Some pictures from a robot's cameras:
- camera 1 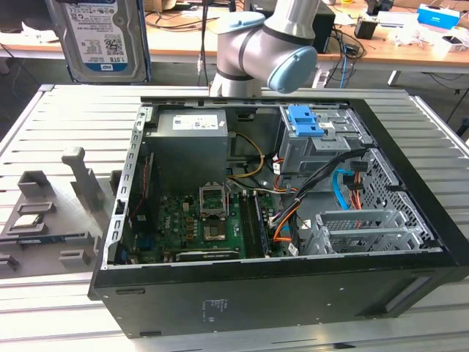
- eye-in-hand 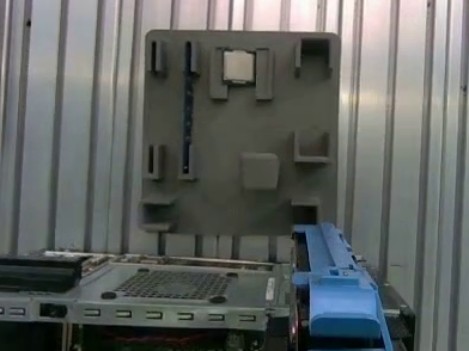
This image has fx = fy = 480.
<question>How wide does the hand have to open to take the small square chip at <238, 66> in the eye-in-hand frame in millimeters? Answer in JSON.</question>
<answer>{"answer_mm": 32}</answer>
